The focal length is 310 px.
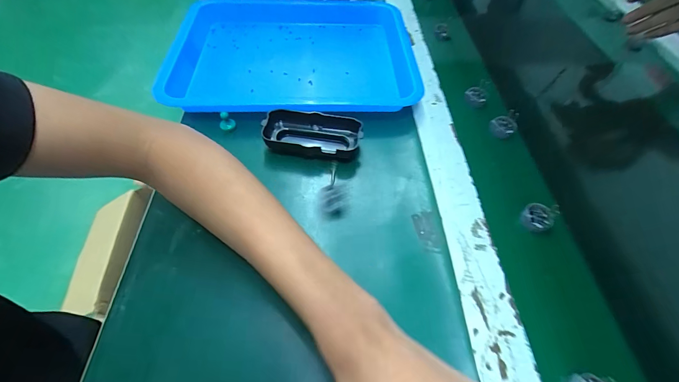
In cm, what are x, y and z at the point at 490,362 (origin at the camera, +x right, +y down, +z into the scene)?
(11.7, 13.4, 24.1)

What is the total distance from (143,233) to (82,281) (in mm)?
699

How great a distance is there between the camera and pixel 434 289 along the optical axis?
0.268m

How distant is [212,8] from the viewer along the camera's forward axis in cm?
53.3

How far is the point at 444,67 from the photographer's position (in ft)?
1.716

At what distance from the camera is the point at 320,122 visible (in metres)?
0.366

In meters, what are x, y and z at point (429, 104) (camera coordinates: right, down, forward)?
(0.123, -0.118, 0.422)

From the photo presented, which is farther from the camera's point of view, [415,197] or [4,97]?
[415,197]

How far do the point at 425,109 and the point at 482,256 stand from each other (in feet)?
0.696

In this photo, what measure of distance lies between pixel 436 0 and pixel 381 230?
58.5cm

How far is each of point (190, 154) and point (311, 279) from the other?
0.145 m

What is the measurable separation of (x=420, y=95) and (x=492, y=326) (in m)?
0.262

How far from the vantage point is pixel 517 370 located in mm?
239

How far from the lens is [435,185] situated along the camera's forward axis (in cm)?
34.3

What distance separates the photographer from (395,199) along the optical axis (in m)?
0.323

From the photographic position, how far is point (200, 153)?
0.857 feet

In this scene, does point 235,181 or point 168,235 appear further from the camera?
point 168,235

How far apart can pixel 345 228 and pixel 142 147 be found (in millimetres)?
186

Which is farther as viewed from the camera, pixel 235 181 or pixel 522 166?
pixel 522 166

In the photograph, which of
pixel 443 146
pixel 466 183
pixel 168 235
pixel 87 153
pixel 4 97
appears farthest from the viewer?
pixel 443 146

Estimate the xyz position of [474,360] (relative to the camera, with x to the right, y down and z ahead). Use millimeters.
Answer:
(105, 132, 242)

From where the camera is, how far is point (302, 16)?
52.2 cm

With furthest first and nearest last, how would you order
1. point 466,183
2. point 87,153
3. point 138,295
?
point 466,183
point 138,295
point 87,153
